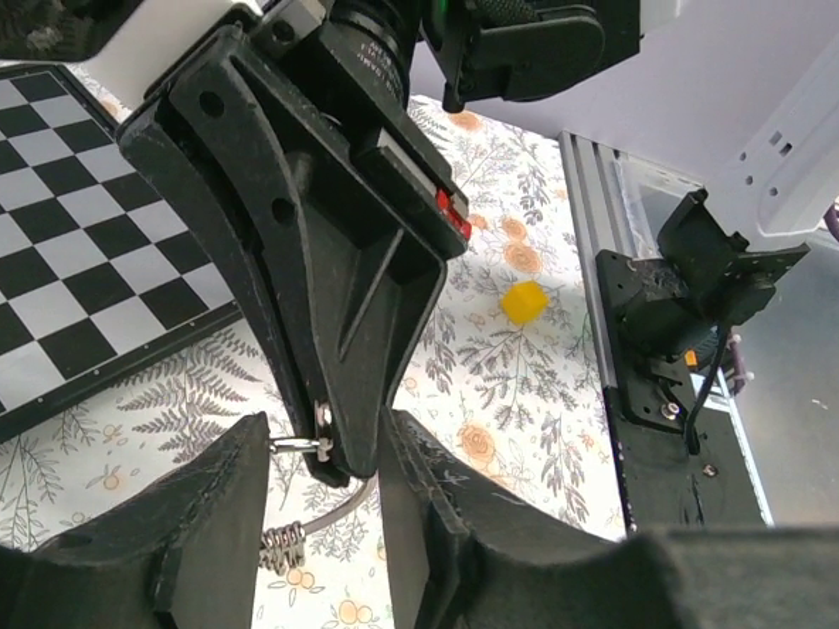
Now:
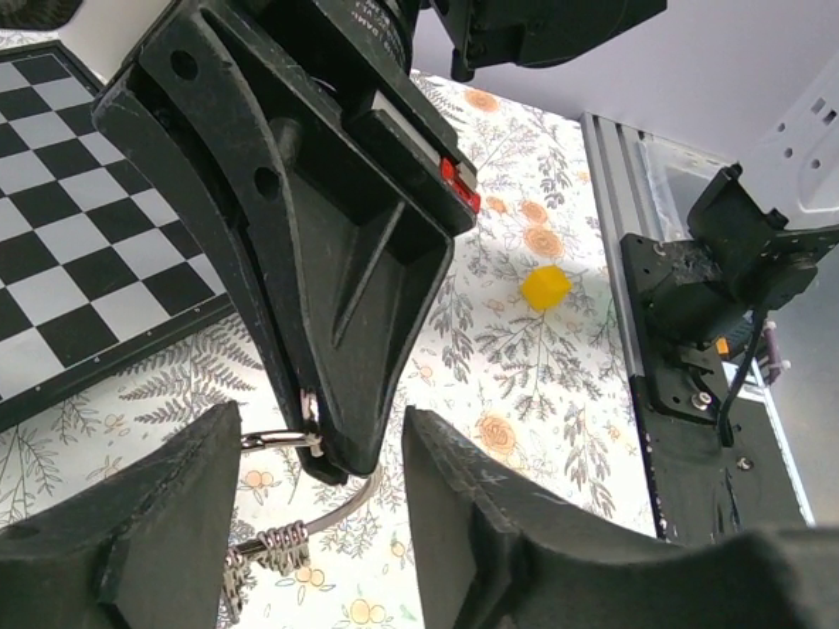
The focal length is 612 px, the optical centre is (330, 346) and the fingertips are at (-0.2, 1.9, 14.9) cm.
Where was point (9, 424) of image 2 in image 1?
[11, 434]
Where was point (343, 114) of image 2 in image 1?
[351, 149]
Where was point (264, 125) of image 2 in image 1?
[282, 160]
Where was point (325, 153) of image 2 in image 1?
[334, 184]
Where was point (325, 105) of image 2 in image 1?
[335, 141]
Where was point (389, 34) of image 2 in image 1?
[390, 74]
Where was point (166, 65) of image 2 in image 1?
[195, 104]
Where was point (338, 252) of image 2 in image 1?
[342, 274]
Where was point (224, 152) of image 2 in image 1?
[244, 183]
